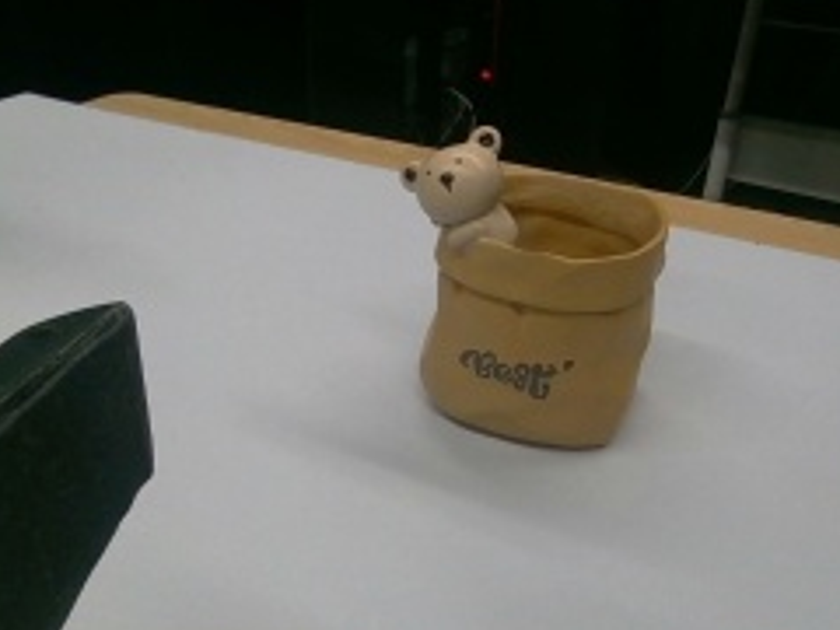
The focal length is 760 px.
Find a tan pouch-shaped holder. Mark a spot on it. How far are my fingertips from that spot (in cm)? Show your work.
Where the fingertips would meet: pixel (509, 354), depth ≈ 11.2 cm
Tan pouch-shaped holder: pixel (547, 320), depth ≈ 24.0 cm
Ahead = object depth − fingertip depth = 24.0 − 11.2 = 12.8 cm
Right of the fingertips ≈ 2.2 cm
Down from the fingertips ≈ -0.3 cm
Distance = √(ahead² + right² + down²) = √(12.8² + 2.2² + (-0.3)²) = 13.0 cm
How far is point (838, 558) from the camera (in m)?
0.229
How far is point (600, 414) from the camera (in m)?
0.259
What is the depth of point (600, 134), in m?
1.698
